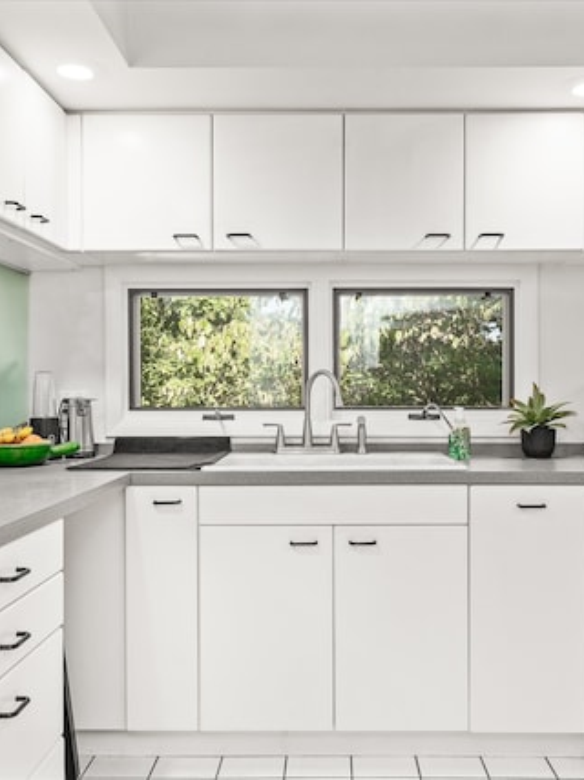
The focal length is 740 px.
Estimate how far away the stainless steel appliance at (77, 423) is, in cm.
290.2
